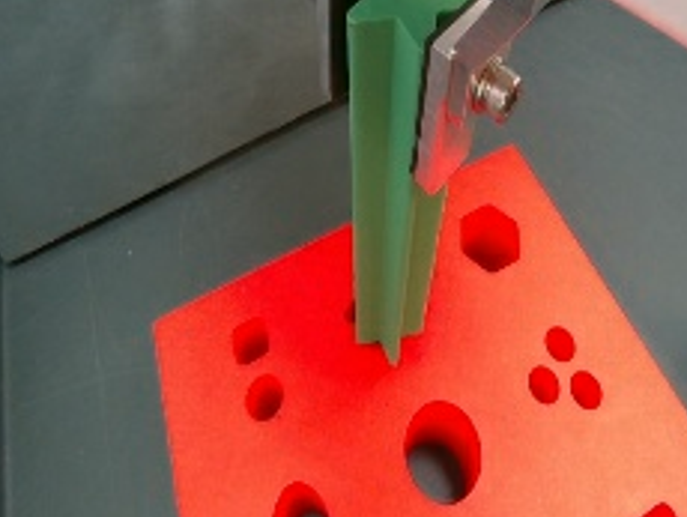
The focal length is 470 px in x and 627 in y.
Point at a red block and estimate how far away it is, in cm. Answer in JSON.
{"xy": [583, 467], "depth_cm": 21.2}
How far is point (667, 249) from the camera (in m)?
0.321
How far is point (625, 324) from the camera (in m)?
0.243
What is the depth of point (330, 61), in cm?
14.0
